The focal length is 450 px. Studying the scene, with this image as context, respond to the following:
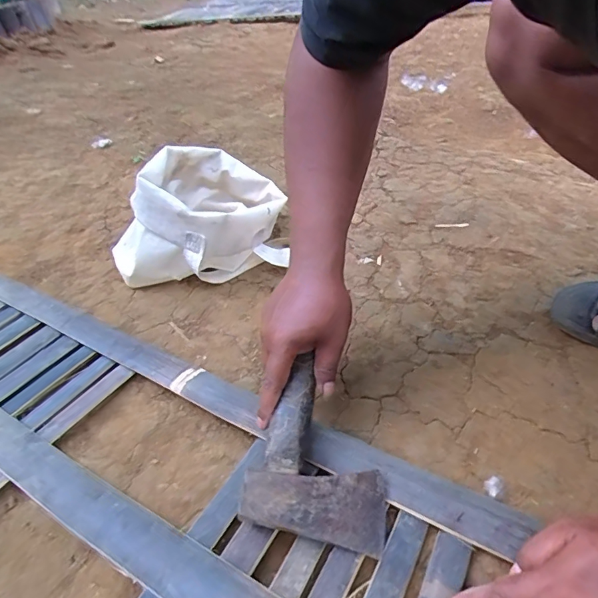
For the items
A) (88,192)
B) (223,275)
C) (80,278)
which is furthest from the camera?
(88,192)

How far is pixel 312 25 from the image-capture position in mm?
365

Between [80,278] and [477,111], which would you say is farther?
[477,111]

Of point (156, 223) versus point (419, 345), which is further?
point (156, 223)

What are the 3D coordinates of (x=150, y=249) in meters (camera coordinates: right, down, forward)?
(-0.208, -0.069, 0.628)

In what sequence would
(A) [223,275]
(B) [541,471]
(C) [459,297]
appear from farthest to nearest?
(A) [223,275] > (C) [459,297] > (B) [541,471]

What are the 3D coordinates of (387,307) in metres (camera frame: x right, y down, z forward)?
(0.115, 0.011, 0.587)

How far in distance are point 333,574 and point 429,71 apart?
4.372 ft

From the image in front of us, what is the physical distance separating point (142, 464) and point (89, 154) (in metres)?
0.94

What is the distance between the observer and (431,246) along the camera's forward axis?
2.227 feet

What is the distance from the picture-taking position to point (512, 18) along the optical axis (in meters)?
0.42

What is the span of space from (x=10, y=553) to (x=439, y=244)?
635 millimetres

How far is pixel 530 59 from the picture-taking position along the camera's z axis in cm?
41.8

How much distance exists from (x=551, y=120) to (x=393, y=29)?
213 millimetres

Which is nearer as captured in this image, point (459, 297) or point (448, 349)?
point (448, 349)

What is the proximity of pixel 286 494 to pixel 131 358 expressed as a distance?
274 millimetres

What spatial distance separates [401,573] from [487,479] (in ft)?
0.40

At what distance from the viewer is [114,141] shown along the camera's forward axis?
1.20 m

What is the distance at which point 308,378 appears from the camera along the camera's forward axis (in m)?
0.43

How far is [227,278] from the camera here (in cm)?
67.3

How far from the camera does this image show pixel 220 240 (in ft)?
2.00

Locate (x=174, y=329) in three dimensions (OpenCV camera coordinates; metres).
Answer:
(-0.169, 0.041, 0.611)

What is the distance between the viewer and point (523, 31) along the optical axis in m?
0.41
